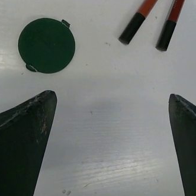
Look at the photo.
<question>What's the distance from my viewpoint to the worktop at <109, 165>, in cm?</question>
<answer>The worktop at <109, 165> has a depth from the camera of 25.6 centimetres.</answer>
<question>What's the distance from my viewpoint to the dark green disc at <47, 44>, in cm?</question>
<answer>The dark green disc at <47, 44> has a depth from the camera of 22.2 centimetres.</answer>
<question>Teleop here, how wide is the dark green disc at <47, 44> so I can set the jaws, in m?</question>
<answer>To grasp the dark green disc at <47, 44>, the gripper must open about 0.053 metres.</answer>
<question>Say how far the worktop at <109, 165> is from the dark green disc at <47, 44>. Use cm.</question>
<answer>The estimated distance from the dark green disc at <47, 44> to the worktop at <109, 165> is 14.6 centimetres.</answer>
